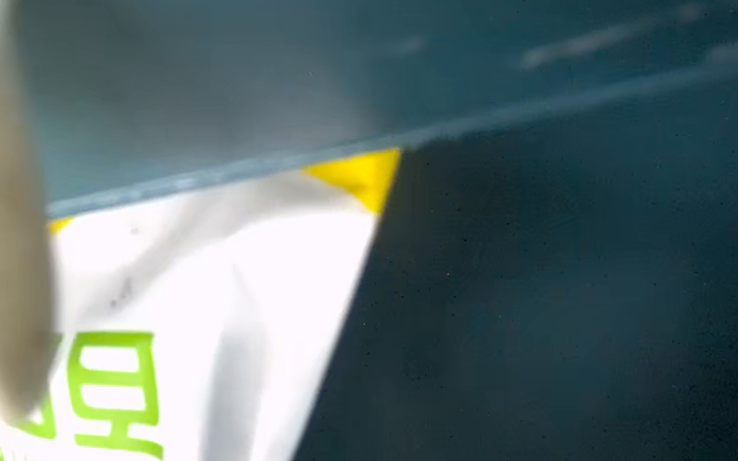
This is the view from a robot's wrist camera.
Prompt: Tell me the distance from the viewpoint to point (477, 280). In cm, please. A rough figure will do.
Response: Approximately 14 centimeters.

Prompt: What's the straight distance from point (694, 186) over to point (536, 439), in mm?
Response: Approximately 50 millimeters.

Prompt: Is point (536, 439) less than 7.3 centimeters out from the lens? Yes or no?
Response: No.

